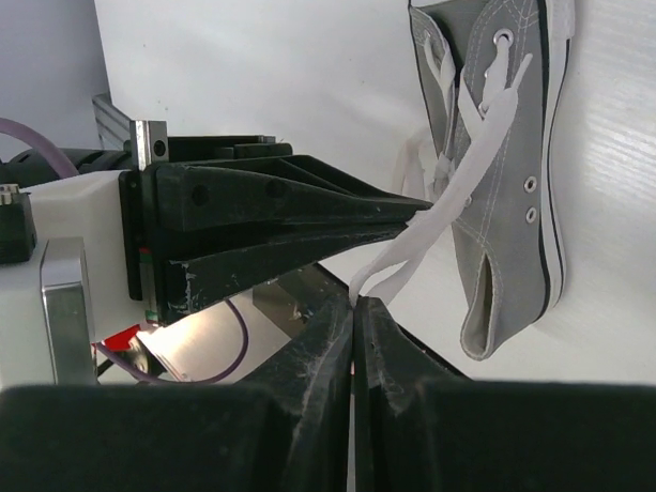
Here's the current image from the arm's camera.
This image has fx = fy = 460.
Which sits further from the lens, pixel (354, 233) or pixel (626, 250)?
pixel (626, 250)
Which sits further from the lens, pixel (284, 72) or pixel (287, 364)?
pixel (284, 72)
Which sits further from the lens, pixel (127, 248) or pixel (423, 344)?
pixel (423, 344)
